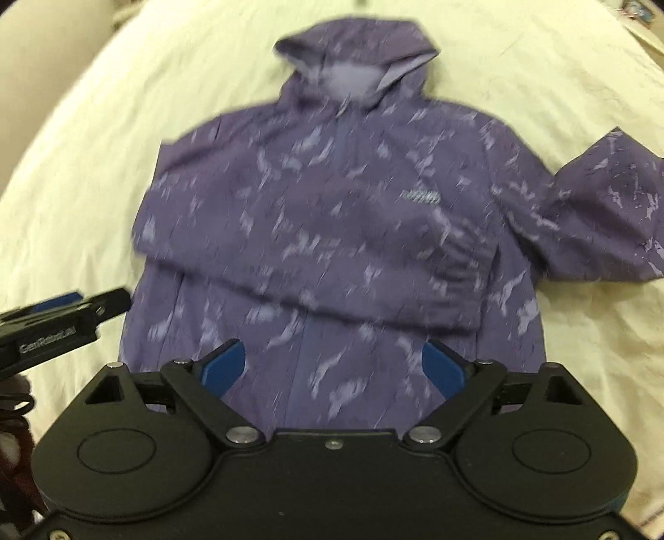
how far away is the surface at x=190, y=244 from the chest logo near x=420, y=195
Use a full sentence.
=> As the crow flies, the chest logo near x=420, y=195 to the surface at x=190, y=244 is 23.2 centimeters.
Judge whether the purple hooded jacket near x=340, y=233 lies more than 14 centimeters away from the camera. Answer yes or no.
=> yes
Quick one: depth of the surface at x=155, y=118? Use a full sentence.
=> From the lens, the surface at x=155, y=118 is about 43.6 centimeters away.
What's the depth to the surface at x=384, y=425? Use a full sentence.
=> Along the camera's viewing axis, the surface at x=384, y=425 is 22.0 centimeters out.
Which lies at the greater depth: the chest logo near x=420, y=195 or the surface at x=548, y=63? Use a full sentence.
=> Seen from the camera, of the chest logo near x=420, y=195 and the surface at x=548, y=63 the further one is the surface at x=548, y=63.
Which of the surface at x=190, y=244 or the surface at x=567, y=196 is the shorter distance from the camera? Use a full sentence.
=> Of the surface at x=190, y=244 and the surface at x=567, y=196, the camera is closer to the surface at x=567, y=196.
